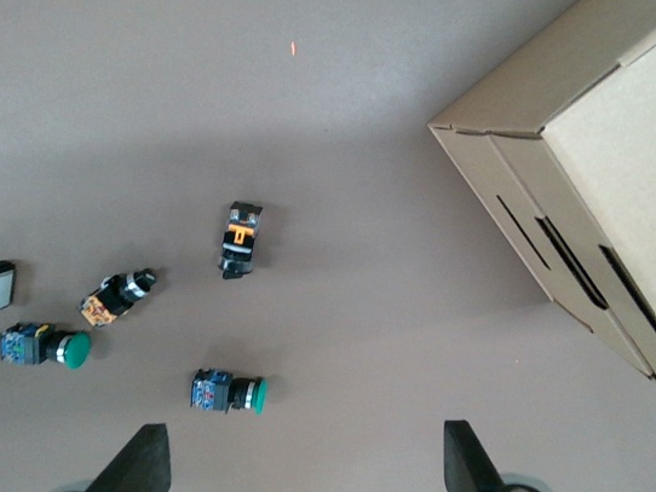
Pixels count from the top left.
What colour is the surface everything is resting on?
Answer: Grey
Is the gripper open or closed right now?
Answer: It looks open, with its two dark fingers set well apart.
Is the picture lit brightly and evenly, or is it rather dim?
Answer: It is rather dim and soft, with faint shadows on the grey surface.
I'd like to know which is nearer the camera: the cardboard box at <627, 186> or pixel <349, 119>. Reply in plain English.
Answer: Of pixel <349, 119> and the cardboard box at <627, 186>, the one nearer the lens is the cardboard box at <627, 186>.
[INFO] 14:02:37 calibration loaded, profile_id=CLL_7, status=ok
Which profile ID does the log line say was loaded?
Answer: CLL_7
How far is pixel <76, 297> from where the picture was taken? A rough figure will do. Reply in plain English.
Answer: The z-distance from the camera to pixel <76, 297> is 499 mm.
